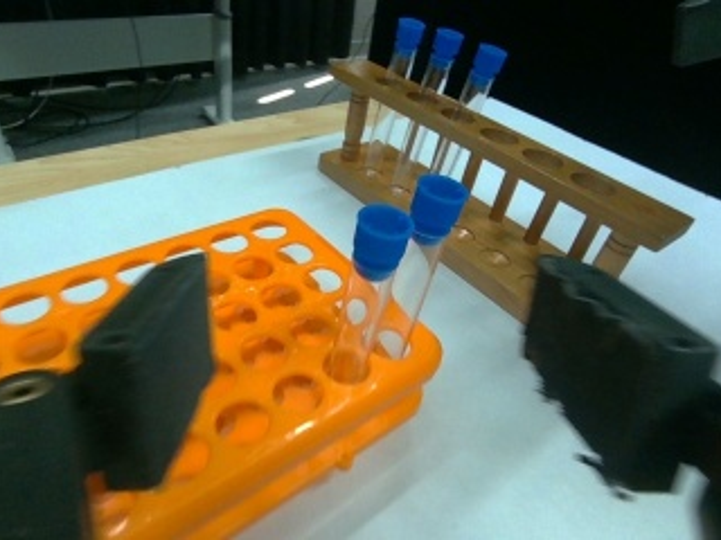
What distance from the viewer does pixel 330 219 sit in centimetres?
34.9

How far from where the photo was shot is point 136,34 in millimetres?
1455

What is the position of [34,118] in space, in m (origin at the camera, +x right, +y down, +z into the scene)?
(-1.167, -0.545, 1.661)

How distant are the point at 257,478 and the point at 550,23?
1183mm

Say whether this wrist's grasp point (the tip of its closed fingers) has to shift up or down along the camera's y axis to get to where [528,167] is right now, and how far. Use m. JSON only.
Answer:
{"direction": "up", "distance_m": 0.061}

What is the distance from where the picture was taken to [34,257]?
0.271 meters

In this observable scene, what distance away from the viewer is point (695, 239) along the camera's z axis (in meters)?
0.404

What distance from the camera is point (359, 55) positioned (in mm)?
2714

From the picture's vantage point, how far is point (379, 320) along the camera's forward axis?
167 millimetres

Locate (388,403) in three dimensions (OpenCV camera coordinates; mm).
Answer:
(10, 51, 189)

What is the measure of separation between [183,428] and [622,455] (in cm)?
6.8

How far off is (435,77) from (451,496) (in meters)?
0.241

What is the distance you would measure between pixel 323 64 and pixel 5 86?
147.7 cm

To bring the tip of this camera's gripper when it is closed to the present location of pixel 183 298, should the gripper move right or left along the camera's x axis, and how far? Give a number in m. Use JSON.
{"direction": "left", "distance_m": 0.031}

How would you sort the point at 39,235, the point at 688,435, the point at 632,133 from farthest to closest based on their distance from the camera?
the point at 632,133 > the point at 39,235 > the point at 688,435

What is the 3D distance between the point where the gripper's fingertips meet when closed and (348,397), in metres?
0.072

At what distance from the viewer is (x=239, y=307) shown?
0.201 m

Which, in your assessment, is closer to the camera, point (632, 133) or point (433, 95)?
point (433, 95)

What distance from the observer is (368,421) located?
18.6cm

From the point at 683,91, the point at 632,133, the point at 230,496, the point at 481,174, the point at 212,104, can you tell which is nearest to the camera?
the point at 230,496

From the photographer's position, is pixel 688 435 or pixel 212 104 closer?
pixel 688 435

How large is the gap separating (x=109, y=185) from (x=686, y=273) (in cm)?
41.7

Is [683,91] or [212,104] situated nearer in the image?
[683,91]

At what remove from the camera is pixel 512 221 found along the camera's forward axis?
356 mm

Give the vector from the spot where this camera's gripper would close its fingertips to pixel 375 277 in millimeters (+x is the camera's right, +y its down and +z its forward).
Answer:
(3, -5, 34)

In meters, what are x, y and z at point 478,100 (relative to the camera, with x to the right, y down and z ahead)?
(0.071, -0.103, 0.301)

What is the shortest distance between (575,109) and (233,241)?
1023 millimetres
